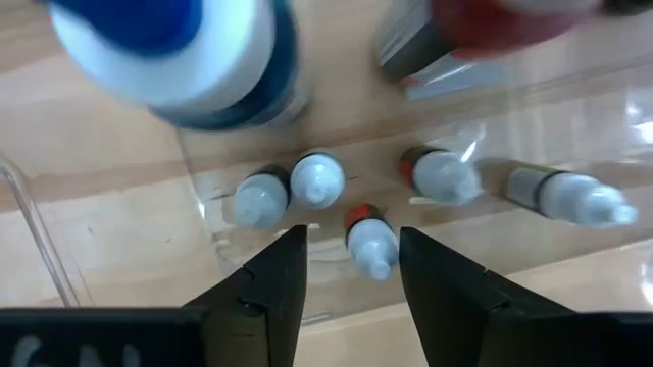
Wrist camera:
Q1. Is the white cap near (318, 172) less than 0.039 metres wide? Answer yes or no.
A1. Yes.

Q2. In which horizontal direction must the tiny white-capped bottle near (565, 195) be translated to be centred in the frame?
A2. left

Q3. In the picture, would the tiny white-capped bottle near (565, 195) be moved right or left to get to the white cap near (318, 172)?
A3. left

